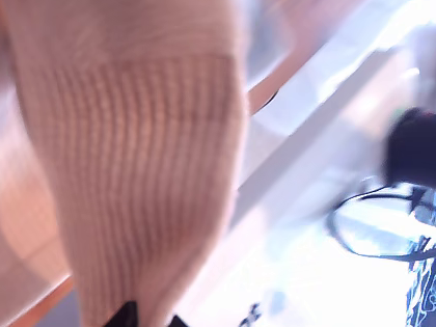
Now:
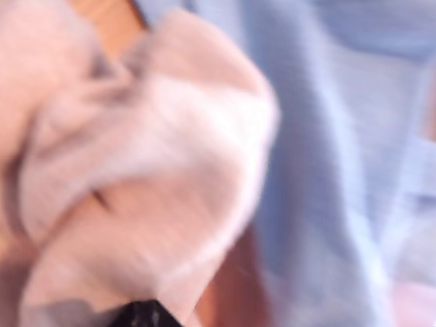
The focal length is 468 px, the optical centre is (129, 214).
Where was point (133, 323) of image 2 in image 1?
on the gripper
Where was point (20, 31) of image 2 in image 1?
out of view
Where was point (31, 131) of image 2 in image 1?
out of view
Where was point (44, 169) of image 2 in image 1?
out of view
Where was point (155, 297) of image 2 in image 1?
moved
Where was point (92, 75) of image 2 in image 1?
out of view
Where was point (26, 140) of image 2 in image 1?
out of view
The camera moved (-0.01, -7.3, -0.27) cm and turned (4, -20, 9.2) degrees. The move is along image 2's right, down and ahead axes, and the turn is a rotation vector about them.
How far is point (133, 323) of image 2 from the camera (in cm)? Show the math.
In image 1: it moves with the camera, so can't triangulate
Depth by eye ~ 11.5 cm
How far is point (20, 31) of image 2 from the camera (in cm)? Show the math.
In image 1: out of view, so can't triangulate
Depth by eye ~ 13.5 cm
